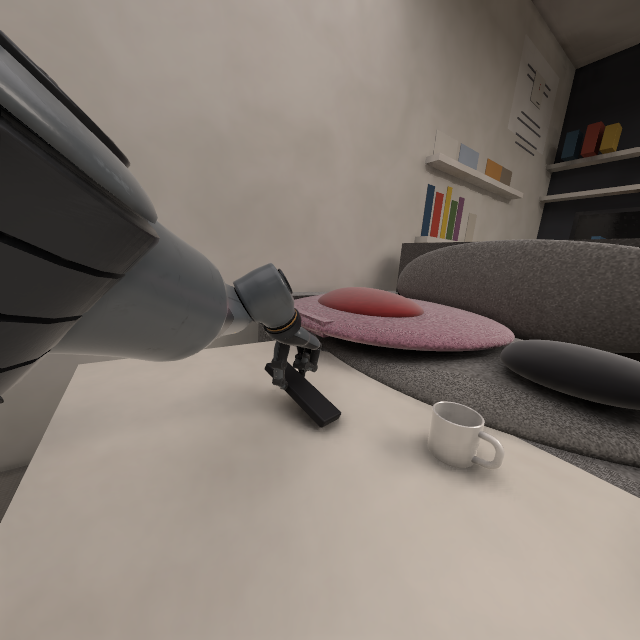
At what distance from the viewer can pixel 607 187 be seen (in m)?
2.52

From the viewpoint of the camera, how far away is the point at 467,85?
181.5cm

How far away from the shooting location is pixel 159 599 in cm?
23.7

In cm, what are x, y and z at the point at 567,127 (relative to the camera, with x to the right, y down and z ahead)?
(253.3, -197.0, 271.9)

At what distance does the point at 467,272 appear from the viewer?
1185mm

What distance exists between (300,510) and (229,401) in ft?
0.97

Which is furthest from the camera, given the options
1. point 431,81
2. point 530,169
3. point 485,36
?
point 530,169

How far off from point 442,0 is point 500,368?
7.126 feet

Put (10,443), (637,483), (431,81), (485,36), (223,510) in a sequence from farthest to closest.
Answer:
(485,36) → (431,81) → (10,443) → (637,483) → (223,510)

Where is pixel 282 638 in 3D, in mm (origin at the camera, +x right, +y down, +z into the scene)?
(-31, 261, 218)

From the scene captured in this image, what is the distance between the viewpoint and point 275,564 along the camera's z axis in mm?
270

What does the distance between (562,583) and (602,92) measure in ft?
13.38

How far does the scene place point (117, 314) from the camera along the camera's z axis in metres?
0.10

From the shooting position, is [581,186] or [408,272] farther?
[581,186]

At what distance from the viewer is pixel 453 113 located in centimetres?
179.7

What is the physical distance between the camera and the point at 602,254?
85.9cm

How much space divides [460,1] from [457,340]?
2.25 m

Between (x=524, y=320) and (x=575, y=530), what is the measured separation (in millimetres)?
873

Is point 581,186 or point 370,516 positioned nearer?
point 370,516

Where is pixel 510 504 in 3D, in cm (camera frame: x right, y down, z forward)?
(25.7, 24.9, 35.8)

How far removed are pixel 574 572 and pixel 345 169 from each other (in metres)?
1.57

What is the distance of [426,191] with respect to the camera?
1815 mm

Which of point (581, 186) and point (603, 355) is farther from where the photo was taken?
point (581, 186)
